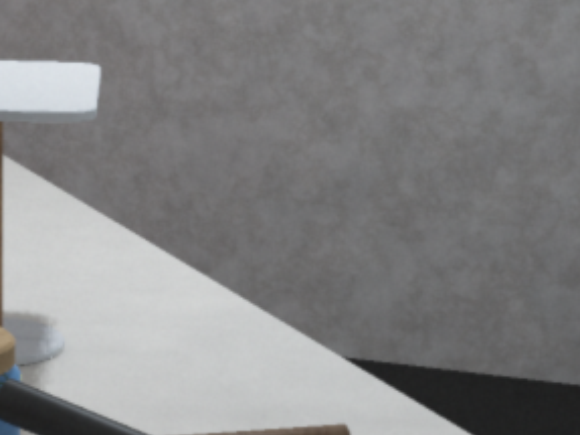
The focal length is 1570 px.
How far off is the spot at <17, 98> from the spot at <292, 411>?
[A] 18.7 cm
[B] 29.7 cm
[B] 29.7 cm
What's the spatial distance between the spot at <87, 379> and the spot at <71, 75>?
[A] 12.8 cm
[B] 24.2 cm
[B] 24.2 cm
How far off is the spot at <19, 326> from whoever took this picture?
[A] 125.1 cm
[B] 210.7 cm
[A] 125.1 cm
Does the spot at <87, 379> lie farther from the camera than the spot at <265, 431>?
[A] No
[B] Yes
[B] Yes
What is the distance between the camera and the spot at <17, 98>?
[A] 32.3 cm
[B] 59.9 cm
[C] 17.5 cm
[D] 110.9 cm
[D] 110.9 cm
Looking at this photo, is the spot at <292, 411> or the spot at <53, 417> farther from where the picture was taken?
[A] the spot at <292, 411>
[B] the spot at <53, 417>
[A] the spot at <292, 411>
